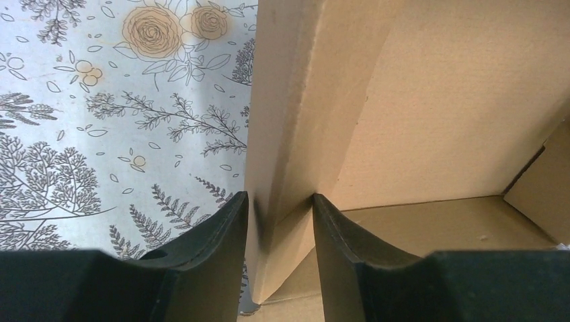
> How far ahead of the fingertips is the box at x=410, y=93, measured along the gripper's pointing direction?
About 6.3 centimeters along the axis.
> Quick one: is the box at x=410, y=93 leftward of the tool tip? Reply YES or NO.
NO.
